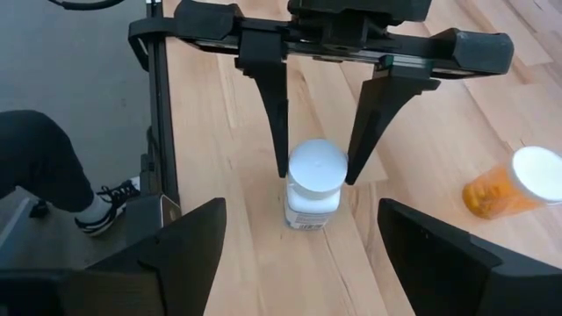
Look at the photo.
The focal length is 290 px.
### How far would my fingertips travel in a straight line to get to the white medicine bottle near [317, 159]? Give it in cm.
The gap is 7.9 cm.

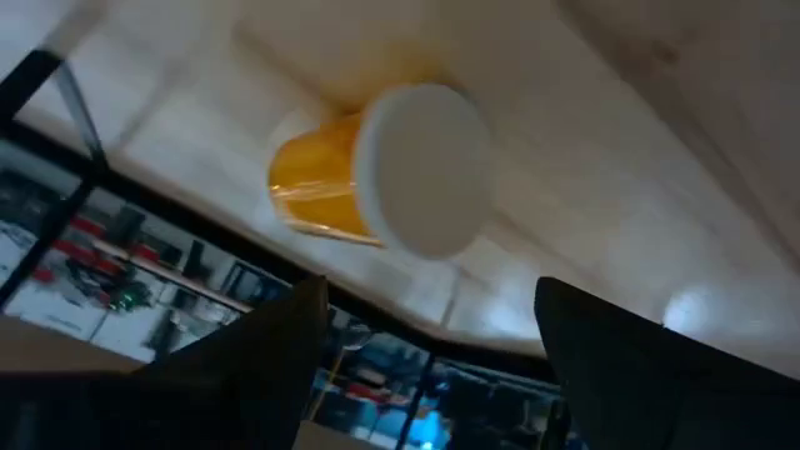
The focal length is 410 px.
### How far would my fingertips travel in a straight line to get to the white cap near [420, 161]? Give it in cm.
The gap is 3.7 cm.

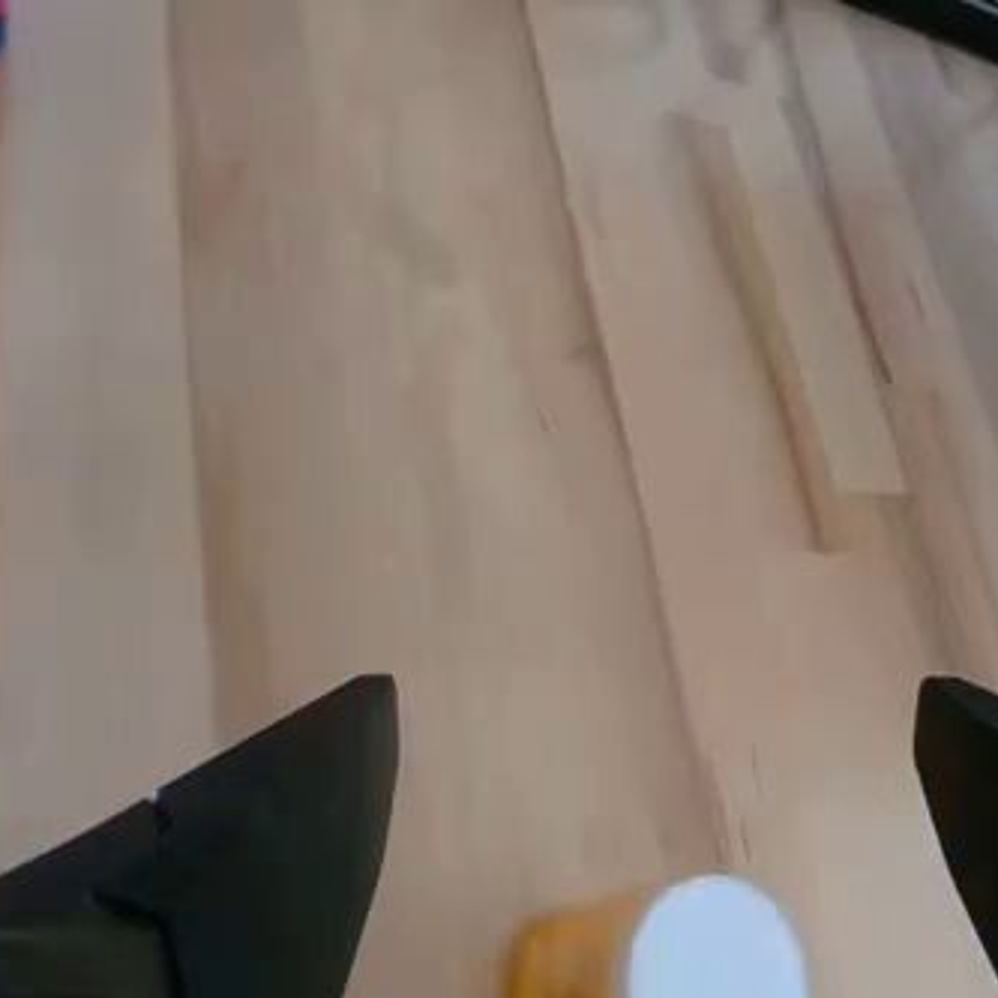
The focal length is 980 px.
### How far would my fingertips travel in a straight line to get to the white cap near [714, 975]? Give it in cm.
The gap is 11.3 cm.

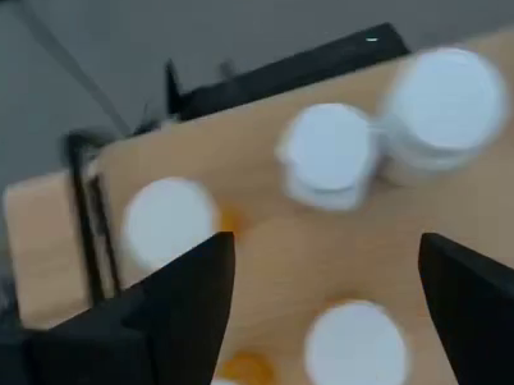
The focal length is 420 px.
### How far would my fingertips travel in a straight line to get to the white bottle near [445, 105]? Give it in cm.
The gap is 9.0 cm.

